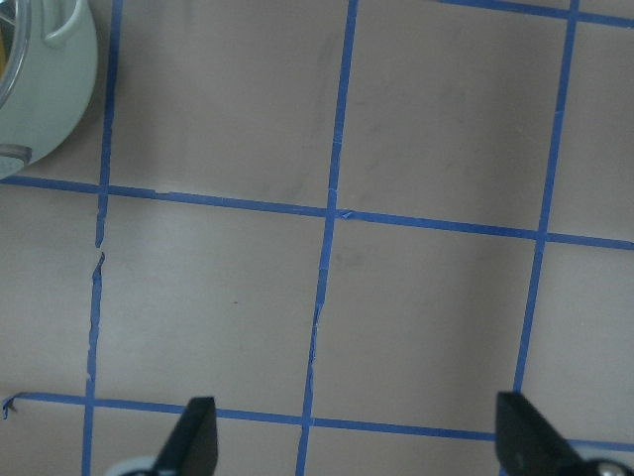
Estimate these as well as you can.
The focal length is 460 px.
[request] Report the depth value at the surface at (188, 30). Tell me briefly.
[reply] Around 47.3 centimetres.
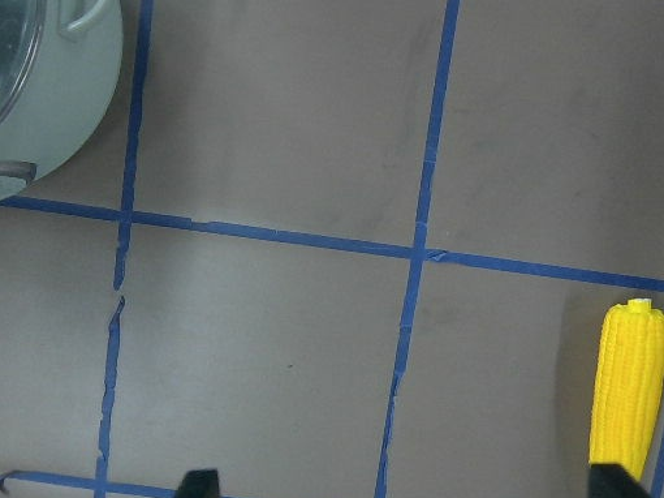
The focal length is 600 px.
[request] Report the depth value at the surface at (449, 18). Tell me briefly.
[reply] Around 47.7 centimetres.
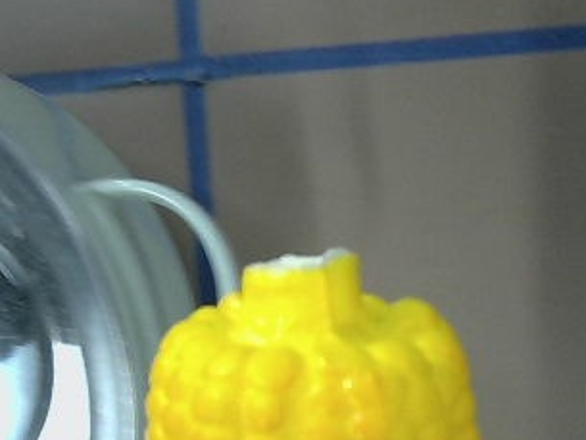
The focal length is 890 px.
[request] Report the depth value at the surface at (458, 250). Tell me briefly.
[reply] Around 38.6 centimetres.
